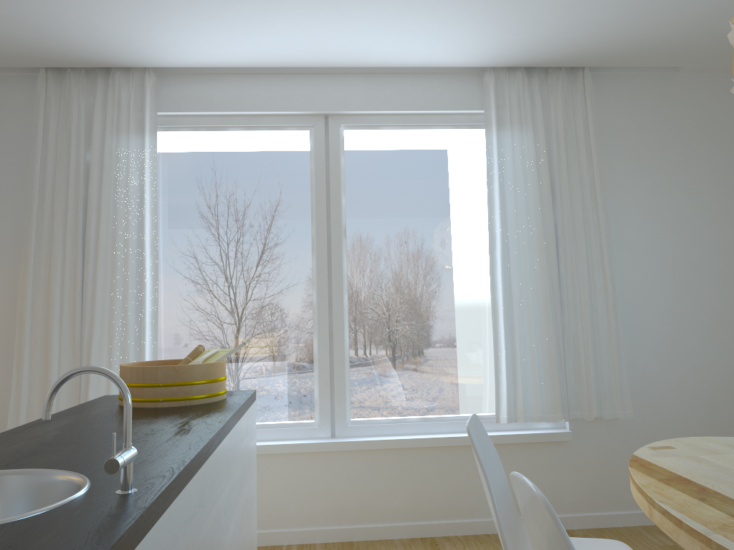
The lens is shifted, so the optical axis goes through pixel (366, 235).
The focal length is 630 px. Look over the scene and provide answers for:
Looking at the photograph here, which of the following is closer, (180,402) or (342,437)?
(180,402)

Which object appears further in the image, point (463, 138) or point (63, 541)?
point (463, 138)

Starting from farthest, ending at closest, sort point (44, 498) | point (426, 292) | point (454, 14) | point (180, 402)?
point (426, 292)
point (454, 14)
point (180, 402)
point (44, 498)

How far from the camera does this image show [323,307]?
373cm

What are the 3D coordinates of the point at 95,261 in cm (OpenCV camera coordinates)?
(-151, 15, 353)

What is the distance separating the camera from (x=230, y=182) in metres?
3.82

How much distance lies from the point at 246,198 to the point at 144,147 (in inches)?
25.3

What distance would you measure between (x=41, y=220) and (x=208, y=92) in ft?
3.91

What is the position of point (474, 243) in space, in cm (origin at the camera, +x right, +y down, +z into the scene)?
(66, 5, 387)

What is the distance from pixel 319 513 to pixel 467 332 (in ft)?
4.35

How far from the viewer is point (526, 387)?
357 centimetres

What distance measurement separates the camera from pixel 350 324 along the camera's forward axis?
148 inches

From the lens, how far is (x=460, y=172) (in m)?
3.92

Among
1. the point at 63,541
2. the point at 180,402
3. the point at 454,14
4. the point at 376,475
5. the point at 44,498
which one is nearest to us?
the point at 63,541

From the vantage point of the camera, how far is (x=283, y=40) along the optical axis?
11.1 ft

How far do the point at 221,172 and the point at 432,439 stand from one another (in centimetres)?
199

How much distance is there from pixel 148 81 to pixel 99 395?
1.79 meters

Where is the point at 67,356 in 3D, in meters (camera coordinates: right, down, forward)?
(-1.63, 0.67, 3.46)

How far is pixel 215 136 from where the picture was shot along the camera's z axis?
12.6 feet

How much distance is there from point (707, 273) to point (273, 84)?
287cm

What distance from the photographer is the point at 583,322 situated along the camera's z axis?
145 inches

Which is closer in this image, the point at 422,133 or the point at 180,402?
the point at 180,402

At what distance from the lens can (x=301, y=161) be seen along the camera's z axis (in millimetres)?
3864
